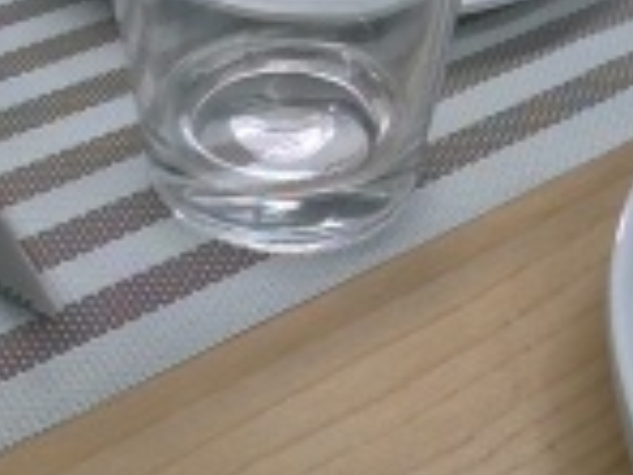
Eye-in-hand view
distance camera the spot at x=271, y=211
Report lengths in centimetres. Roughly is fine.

20 centimetres

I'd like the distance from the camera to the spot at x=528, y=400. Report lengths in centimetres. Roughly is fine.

18 centimetres

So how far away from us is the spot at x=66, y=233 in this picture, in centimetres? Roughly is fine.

20 centimetres

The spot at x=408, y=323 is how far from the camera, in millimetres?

191 millimetres

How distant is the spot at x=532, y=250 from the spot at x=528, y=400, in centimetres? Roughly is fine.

4 centimetres

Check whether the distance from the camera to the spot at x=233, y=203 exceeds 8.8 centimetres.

yes

